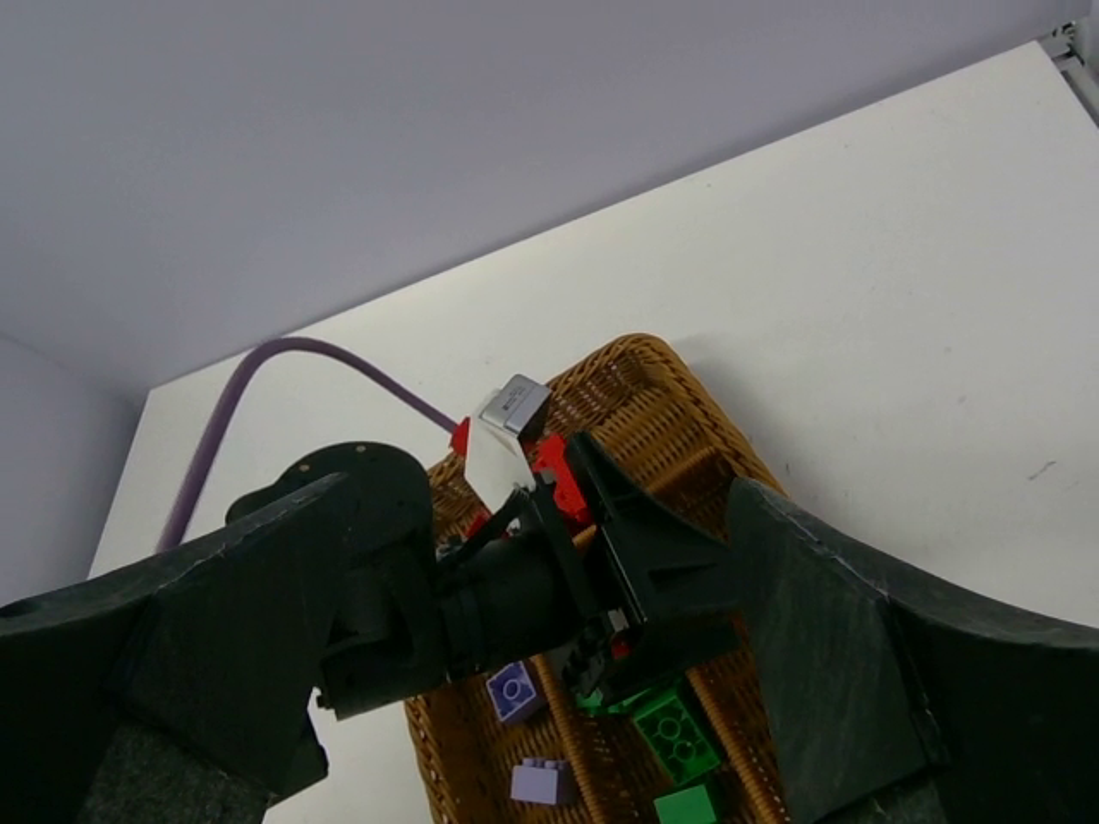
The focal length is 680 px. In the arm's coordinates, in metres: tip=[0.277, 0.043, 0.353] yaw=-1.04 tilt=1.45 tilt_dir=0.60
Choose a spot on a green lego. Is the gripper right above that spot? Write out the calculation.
Green lego: pixel (665, 720)
Going straight down, the gripper lands at: (823, 705)
Offset right in the image ≈ -0.087 m
Offset up in the image ≈ -0.007 m
Image right, in the arm's axes = (cos(yaw), sin(yaw)) = (cos(-1.04), sin(-1.04)) = (0.506, -0.862)
Image up, in the arm's axes = (-sin(yaw), cos(yaw)) = (0.862, 0.506)
Move = offset right · image right + offset up · image up = -0.087 · (0.506, -0.862) + (-0.007) · (0.862, 0.506) = (-0.050, 0.071) m
New position = tip + move = (0.277, 0.043) + (-0.050, 0.071) = (0.227, 0.114) m
Length of the move = √((-0.050)² + 0.071²) = 0.087 m
Lined up (within 0.02 m)? 0.087 ≥ 0.02, so no
